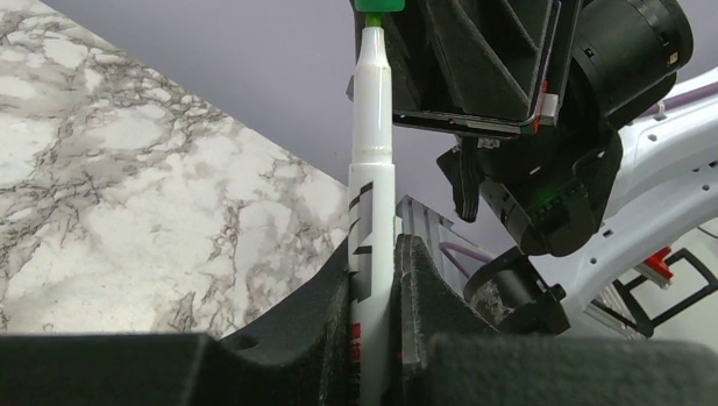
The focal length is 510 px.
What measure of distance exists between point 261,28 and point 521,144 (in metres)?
0.467

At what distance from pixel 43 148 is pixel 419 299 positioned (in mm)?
430

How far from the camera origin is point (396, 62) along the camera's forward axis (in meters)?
0.147

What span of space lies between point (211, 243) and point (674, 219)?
39.4 centimetres

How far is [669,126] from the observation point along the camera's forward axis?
0.318 metres

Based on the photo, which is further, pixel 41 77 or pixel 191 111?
pixel 191 111

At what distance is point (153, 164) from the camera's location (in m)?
0.491

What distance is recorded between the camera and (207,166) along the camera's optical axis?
53.9 centimetres

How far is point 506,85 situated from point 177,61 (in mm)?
601

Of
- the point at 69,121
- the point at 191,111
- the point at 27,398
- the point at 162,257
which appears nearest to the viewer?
the point at 27,398

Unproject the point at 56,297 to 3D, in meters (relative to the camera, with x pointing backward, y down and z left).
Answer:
(-0.340, 0.060, 0.191)

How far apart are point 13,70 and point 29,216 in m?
0.184

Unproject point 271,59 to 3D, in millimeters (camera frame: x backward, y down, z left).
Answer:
(-656, -185, 111)

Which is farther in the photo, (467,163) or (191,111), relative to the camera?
(191,111)

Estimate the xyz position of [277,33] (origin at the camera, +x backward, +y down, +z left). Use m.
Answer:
(-0.639, -0.215, 0.101)

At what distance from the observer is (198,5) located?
627 millimetres

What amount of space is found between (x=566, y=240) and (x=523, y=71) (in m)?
0.169

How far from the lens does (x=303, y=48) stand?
2.120ft

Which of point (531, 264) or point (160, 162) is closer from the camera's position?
point (531, 264)

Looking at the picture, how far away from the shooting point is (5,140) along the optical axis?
41.2 cm

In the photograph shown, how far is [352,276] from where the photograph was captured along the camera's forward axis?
11.1 cm

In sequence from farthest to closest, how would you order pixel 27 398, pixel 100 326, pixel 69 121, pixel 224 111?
pixel 224 111
pixel 69 121
pixel 100 326
pixel 27 398

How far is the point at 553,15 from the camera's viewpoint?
0.166 meters
